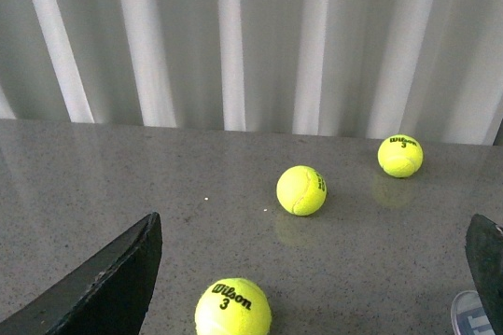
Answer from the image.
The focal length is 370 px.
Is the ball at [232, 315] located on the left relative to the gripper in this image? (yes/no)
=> yes
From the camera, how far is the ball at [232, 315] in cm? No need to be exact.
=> 31 centimetres
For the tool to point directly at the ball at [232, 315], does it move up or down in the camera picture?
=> down
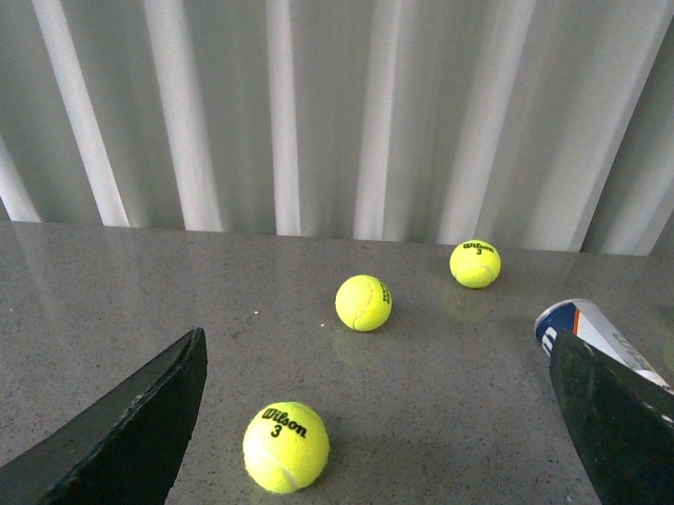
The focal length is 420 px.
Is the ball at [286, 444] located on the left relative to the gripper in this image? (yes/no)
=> yes
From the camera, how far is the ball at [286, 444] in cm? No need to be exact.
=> 31 centimetres
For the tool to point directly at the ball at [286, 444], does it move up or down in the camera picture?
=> down
